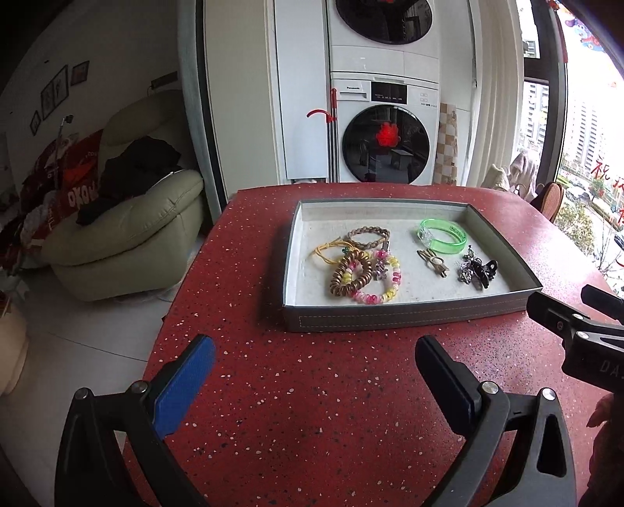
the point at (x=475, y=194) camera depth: 46.5 centimeters.
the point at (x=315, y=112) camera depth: 87.5 centimeters.
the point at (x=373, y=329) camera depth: 20.8 centimeters.
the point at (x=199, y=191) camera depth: 94.6 centimeters.
